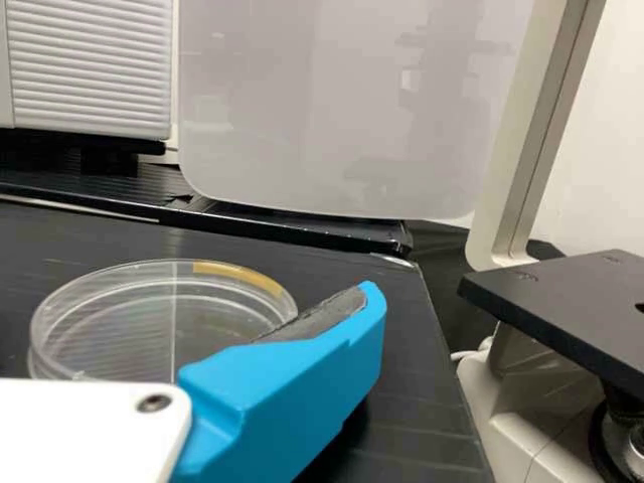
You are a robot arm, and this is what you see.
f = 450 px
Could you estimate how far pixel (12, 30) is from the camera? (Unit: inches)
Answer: 15.1
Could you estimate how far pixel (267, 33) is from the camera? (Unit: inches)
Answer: 12.9
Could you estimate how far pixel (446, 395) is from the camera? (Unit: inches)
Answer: 6.4
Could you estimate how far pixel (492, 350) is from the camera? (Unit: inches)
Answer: 11.0
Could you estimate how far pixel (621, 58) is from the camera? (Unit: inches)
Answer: 34.6
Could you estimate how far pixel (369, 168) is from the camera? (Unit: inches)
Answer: 15.2
